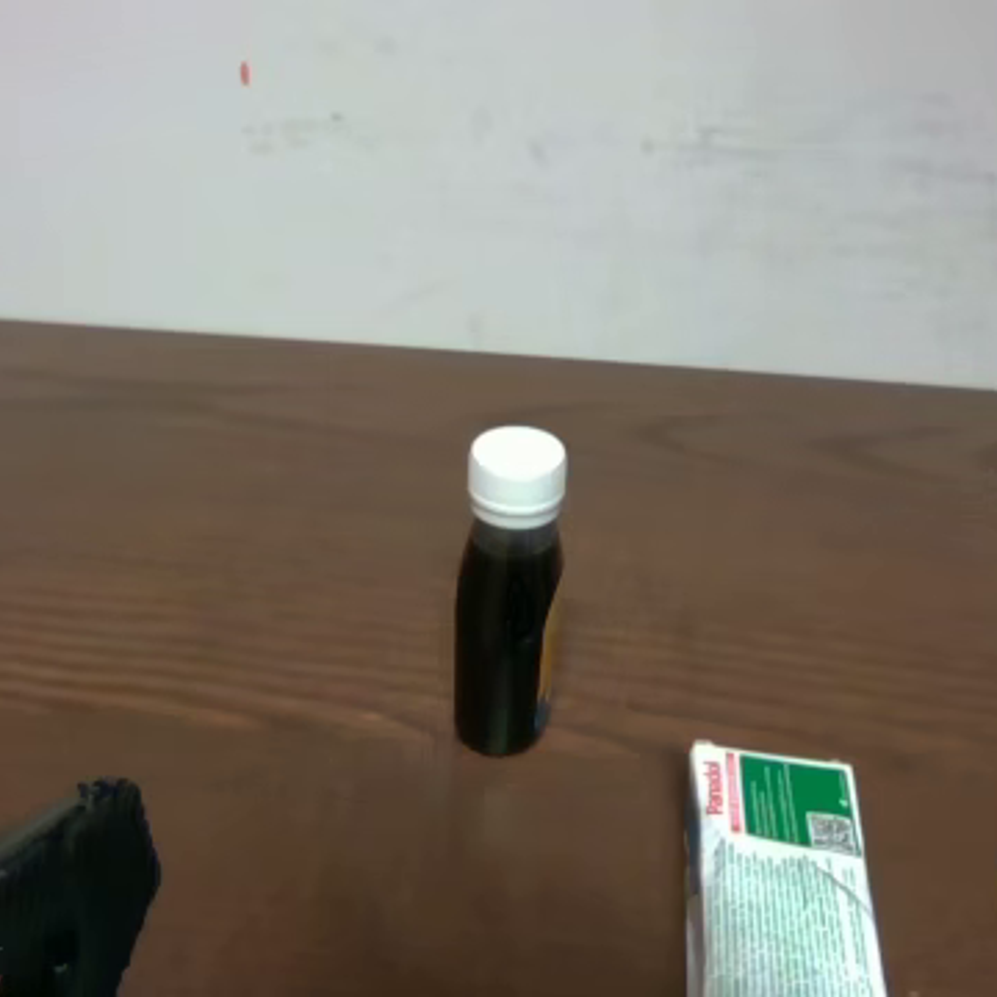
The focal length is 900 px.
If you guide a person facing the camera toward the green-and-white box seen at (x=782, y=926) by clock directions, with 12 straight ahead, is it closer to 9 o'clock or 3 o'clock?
9 o'clock

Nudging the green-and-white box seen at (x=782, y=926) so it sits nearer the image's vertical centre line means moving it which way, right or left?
left

